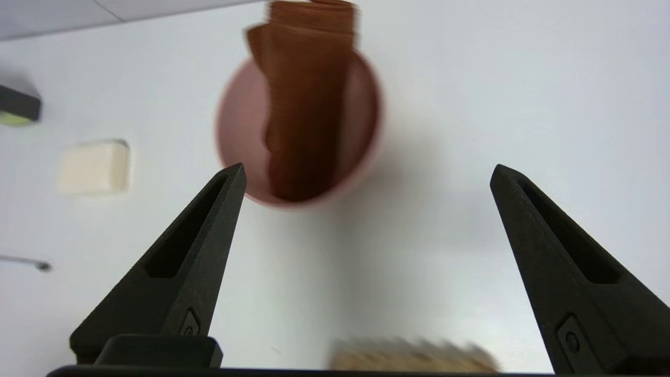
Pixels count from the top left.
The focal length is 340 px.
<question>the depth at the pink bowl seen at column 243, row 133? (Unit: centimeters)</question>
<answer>About 33.0 centimeters.</answer>
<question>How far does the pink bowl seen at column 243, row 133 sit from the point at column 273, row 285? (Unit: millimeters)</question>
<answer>About 153 millimeters, straight-line.</answer>
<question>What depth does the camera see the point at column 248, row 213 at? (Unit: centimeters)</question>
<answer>36.2 centimeters or so.</answer>
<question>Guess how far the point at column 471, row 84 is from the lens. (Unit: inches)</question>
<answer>It's roughly 12.6 inches from the lens.</answer>
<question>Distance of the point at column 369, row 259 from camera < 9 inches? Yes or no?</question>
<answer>No</answer>
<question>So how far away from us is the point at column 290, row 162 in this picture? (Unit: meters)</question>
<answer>Somewhere near 0.314 meters.</answer>
